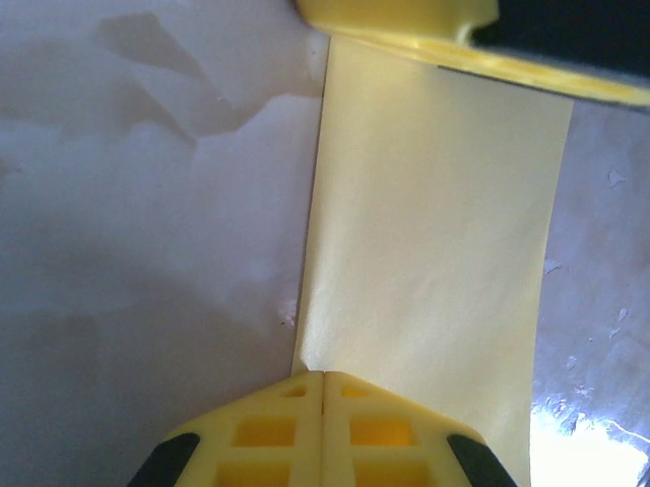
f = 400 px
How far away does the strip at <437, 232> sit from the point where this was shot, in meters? 0.096 m.
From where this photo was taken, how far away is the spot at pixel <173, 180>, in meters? 0.062 m.
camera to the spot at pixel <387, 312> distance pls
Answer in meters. 0.094 m.
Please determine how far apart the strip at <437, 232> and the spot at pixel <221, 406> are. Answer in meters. 0.061 m.
